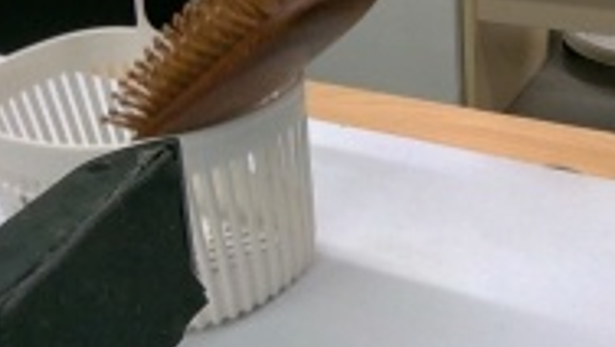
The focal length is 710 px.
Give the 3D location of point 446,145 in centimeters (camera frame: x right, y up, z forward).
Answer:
(9.1, 1.8, 45.5)

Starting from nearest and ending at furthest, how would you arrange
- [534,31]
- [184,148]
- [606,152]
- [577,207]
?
[184,148], [577,207], [606,152], [534,31]

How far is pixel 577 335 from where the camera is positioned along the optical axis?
0.295 metres

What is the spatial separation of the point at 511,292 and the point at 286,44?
0.533 feet

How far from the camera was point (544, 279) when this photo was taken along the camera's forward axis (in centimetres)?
33.0

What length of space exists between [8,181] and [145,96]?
6.9 cm

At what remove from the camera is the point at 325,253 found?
0.374 m

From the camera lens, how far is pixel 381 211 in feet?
1.314

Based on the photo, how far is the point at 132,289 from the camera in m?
0.085

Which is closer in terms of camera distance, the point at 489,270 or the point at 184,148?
the point at 184,148

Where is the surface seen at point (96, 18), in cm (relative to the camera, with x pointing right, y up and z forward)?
(-45.9, 35.1, 168.8)

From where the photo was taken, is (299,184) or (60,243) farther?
(299,184)

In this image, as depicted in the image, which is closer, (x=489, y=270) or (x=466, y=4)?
(x=489, y=270)

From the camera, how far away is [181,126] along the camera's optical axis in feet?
0.928

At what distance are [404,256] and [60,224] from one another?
0.296 metres

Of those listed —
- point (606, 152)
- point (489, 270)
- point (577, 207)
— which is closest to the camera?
point (489, 270)

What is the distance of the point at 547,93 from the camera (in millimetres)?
1858

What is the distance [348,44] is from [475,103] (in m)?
0.337

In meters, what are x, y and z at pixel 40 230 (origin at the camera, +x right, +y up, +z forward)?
(-0.026, -0.005, 0.077)

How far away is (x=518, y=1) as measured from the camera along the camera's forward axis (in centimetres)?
146.5

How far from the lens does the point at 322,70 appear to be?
178.7 cm
